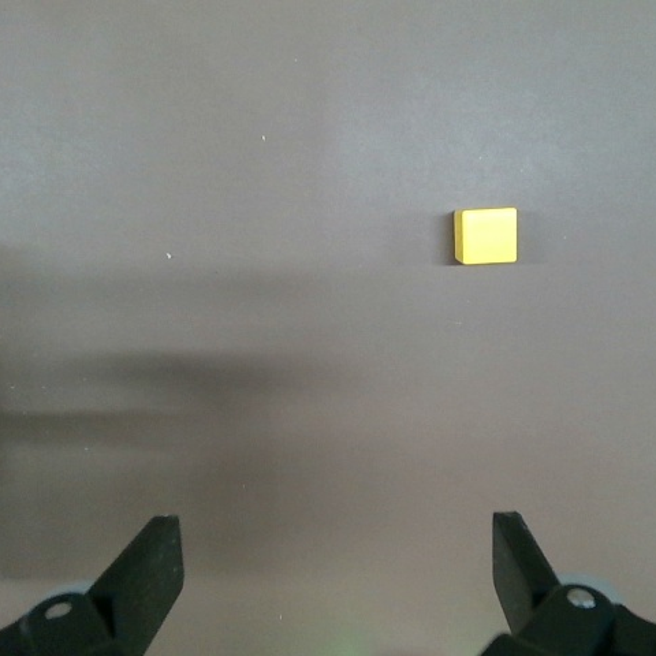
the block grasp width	0.06 m
